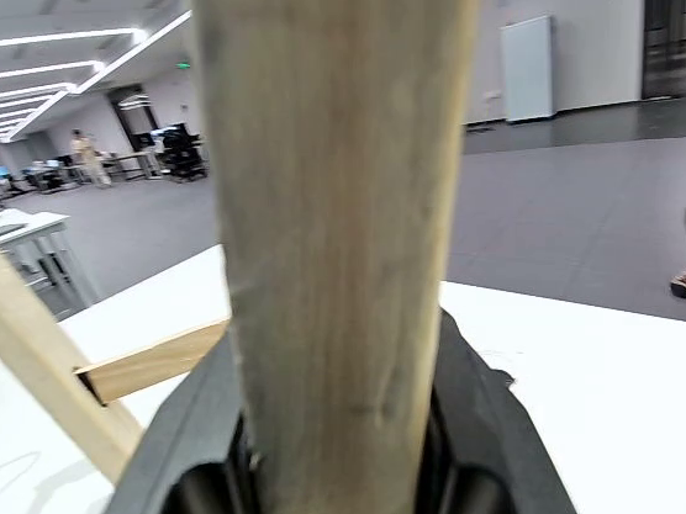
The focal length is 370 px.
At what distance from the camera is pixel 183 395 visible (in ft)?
0.216

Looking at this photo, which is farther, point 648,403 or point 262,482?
point 648,403

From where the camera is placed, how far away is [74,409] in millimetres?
201

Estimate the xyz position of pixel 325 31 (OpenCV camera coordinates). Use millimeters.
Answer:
(-2, -25, 43)

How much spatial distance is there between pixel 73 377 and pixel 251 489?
0.652 ft

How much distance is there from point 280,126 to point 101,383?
230 millimetres

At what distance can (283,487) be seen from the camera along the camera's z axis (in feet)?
0.195

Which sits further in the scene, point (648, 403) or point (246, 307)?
point (648, 403)

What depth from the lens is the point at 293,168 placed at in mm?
48

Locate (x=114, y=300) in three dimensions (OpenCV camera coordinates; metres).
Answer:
(-0.429, 0.081, 0.706)

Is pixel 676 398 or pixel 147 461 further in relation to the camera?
pixel 676 398

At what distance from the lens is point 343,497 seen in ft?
0.194

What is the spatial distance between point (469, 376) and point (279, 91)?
0.056 meters

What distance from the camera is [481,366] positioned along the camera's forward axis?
70 millimetres

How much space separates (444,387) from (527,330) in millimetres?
388

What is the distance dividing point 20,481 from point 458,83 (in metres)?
0.516

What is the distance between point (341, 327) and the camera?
0.053 metres

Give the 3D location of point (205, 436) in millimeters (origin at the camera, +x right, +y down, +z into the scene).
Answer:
(-22, 28, 58)

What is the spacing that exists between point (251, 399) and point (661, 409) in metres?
0.370

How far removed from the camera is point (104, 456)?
20.8 centimetres

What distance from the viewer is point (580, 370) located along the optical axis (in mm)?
342
